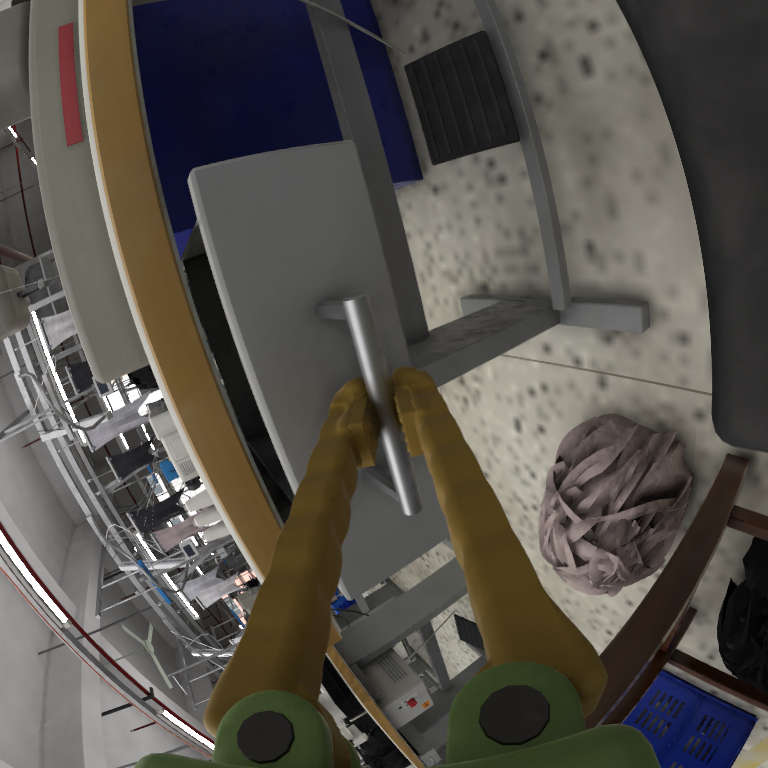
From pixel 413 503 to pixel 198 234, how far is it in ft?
0.766

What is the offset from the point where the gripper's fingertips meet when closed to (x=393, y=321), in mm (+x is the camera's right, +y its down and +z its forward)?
(4, -38, 22)

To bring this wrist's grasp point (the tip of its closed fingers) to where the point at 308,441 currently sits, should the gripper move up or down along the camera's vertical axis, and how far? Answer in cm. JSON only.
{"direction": "down", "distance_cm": 1.9}

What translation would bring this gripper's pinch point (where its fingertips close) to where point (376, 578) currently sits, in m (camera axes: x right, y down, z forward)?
(-0.005, 0.109, 0.047)

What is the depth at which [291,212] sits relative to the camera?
0.158m

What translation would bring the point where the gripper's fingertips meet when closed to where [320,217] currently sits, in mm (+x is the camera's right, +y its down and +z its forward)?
(-29, -81, -8)

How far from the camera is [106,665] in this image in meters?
3.532

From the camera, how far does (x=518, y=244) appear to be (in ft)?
2.732

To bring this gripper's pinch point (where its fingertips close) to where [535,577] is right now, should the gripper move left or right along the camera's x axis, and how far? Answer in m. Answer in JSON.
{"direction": "right", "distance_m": 0.026}

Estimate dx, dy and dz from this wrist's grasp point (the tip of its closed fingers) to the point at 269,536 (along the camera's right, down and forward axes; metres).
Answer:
(-0.086, 0.106, 0.102)

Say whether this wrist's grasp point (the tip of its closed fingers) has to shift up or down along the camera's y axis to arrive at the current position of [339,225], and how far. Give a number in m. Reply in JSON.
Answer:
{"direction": "up", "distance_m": 0.079}

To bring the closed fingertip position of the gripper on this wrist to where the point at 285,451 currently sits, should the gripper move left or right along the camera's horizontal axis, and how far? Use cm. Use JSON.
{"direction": "left", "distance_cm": 4.6}

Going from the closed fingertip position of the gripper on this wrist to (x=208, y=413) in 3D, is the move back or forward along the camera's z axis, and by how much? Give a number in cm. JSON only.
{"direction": "forward", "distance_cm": 6.5}

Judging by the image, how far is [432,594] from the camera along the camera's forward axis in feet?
4.584

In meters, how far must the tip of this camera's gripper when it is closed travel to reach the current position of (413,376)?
0.020

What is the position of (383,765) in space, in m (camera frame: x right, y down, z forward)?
(-0.002, 1.852, 1.310)

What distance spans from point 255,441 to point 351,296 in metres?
0.351

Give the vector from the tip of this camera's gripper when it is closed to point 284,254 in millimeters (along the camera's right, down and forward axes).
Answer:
(-43, -63, -13)

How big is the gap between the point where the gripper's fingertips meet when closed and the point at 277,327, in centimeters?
5.7

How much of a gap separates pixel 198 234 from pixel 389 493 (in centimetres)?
22.2
